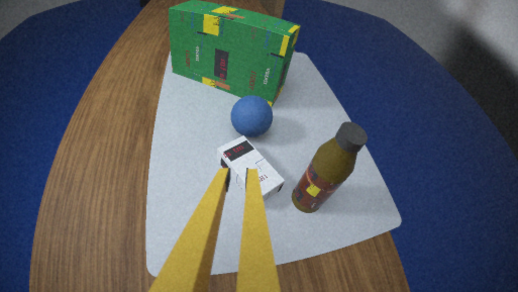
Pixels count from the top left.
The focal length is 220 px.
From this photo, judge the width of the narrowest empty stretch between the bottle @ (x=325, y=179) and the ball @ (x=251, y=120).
About 9cm.
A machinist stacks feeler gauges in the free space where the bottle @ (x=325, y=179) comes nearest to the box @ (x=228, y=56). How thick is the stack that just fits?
About 16cm.
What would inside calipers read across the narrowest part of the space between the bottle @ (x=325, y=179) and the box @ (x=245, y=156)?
About 2cm.
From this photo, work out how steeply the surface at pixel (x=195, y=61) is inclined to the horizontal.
About 90°.
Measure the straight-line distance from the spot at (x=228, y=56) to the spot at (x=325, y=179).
About 27cm.
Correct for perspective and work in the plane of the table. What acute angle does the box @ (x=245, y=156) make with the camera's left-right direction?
About 51°.
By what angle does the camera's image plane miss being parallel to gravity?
About 50°.
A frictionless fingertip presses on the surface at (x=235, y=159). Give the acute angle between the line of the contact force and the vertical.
About 1°.
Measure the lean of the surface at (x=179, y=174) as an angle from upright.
About 90°.
